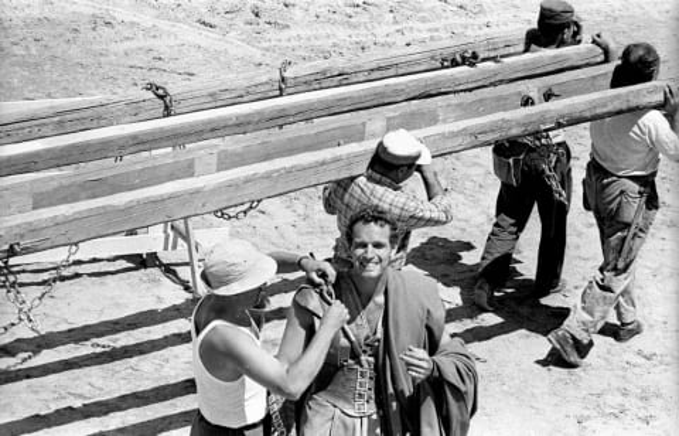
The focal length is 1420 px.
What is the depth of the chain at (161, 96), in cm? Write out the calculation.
Edges: (148, 81), (173, 114)
Actual span ~ 22.5 cm
Span in pixels = sqrt((173 - 148)**2 + (114 - 81)**2) = 41 px
Distance from the camera = focal length * actual span / span in pixels = 1420 * 22.5 / 41 = 779.3 cm
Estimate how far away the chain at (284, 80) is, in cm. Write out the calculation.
Edges: (286, 59), (279, 96)
Actual span ~ 21.3 cm
Span in pixels = sqrt((286 - 279)**2 + (96 - 59)**2) = 38 px
Distance from the camera = focal length * actual span / span in pixels = 1420 * 21.3 / 38 = 795.9 cm
